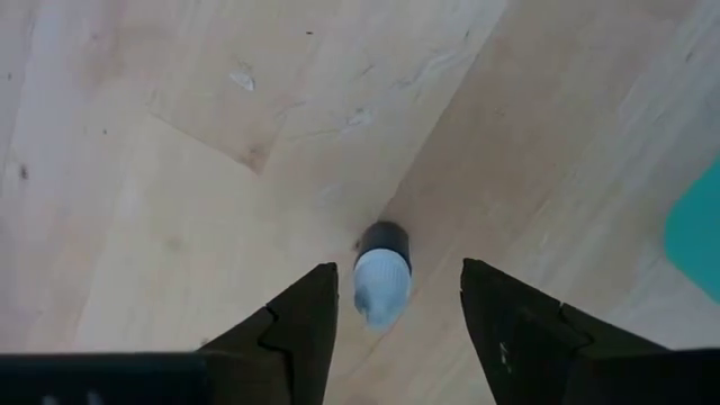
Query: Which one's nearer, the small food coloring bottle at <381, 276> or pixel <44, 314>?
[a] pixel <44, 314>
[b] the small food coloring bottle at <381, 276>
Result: b
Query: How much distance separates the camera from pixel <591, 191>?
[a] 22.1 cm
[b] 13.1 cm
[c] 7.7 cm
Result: b
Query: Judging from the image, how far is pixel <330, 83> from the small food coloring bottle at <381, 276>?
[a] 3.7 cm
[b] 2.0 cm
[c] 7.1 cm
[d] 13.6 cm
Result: c
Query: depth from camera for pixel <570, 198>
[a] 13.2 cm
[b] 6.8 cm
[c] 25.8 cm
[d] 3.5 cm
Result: a
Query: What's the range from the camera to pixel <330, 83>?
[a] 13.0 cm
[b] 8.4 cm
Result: a
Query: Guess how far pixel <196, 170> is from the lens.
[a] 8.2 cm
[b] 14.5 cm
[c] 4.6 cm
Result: b
